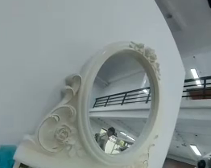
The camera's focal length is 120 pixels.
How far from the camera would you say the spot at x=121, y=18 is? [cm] Approx. 77.9 cm.
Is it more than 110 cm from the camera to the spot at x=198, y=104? Yes.
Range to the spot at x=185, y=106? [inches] Approx. 120.4 in.
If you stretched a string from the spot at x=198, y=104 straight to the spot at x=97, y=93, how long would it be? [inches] Approx. 127.2 in.
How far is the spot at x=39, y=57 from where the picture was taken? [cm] Approx. 45.5 cm.
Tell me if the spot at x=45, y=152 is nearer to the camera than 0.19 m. No.
